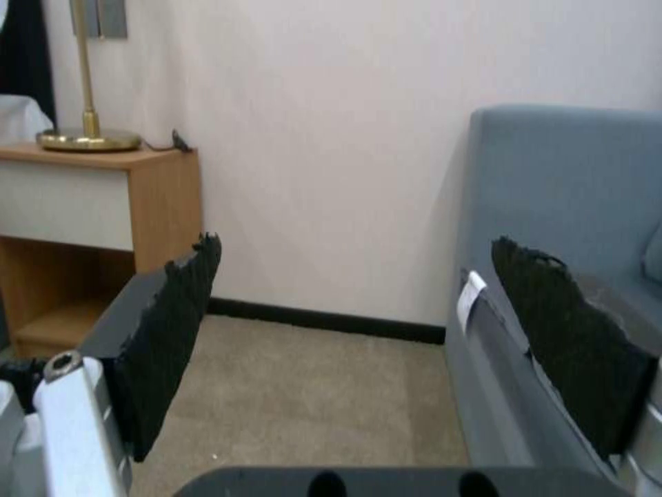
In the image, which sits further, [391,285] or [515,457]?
[391,285]

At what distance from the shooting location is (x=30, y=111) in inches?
40.11

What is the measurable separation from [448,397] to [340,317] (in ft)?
1.272

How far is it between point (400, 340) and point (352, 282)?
0.721ft

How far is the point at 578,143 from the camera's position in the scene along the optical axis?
2.596 ft

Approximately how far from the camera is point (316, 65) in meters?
0.990

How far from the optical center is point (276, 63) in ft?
3.291

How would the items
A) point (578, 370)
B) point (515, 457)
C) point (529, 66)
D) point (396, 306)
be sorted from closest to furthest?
1. point (578, 370)
2. point (515, 457)
3. point (529, 66)
4. point (396, 306)

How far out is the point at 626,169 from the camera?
2.534 feet

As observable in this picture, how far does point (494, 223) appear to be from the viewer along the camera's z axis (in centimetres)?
84.8

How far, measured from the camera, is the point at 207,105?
1.054 metres

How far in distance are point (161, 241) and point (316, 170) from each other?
18.57 inches

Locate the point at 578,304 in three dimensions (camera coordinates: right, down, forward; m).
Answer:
(0.062, 0.010, 0.084)

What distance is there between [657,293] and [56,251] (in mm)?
1531

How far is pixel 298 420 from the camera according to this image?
0.816m

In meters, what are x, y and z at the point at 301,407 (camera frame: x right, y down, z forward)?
(-0.078, 0.300, 0.850)

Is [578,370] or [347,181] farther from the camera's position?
[347,181]
